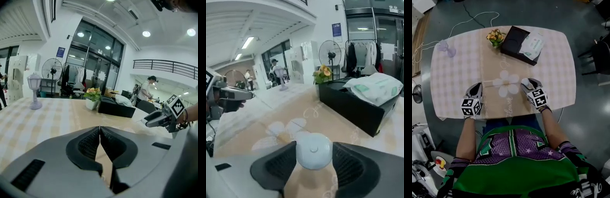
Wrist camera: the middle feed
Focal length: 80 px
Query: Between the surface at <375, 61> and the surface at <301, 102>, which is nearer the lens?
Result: The surface at <301, 102>
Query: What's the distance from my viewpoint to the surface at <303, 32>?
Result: 2790 mm
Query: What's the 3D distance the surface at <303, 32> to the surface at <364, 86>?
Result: 3769 mm
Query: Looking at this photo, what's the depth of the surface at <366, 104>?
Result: 150 mm
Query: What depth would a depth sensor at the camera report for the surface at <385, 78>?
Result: 189 mm
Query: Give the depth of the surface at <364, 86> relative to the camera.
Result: 175 mm
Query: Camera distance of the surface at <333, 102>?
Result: 267 mm
